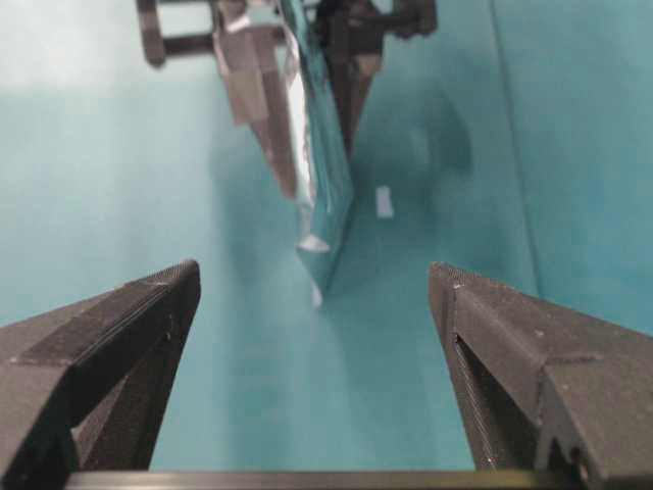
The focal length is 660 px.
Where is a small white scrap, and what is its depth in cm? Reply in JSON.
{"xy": [384, 203], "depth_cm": 40.3}
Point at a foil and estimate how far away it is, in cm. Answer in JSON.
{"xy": [324, 189], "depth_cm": 23.8}
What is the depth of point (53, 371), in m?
0.090
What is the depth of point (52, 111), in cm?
40.6
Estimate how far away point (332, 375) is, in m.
0.377
